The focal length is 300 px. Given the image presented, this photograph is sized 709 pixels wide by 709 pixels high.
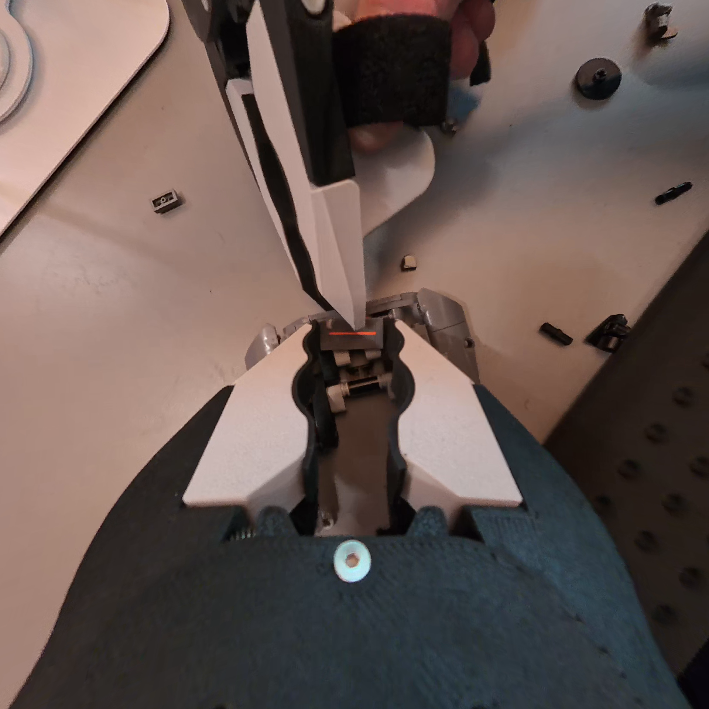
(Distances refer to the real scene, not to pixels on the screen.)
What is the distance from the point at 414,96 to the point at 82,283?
206 mm

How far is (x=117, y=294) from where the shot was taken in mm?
178

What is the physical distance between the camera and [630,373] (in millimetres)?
149

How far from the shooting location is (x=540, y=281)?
0.166 m

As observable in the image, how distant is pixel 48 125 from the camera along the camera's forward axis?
0.601 feet

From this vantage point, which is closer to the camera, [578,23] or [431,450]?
[431,450]

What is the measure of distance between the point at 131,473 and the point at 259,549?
0.168 metres

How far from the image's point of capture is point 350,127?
0.304 ft

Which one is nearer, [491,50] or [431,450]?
[431,450]

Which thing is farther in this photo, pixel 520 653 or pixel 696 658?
pixel 696 658

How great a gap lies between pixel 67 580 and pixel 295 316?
19.7 centimetres

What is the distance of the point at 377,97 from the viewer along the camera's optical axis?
8.5 centimetres

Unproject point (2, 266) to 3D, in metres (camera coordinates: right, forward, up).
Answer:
(-0.216, 0.183, 0.054)

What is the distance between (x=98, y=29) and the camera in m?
0.185

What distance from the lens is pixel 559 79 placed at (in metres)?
0.172

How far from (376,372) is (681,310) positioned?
15.5cm

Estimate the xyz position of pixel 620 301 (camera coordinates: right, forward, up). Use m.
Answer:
(0.146, 0.163, 0.029)

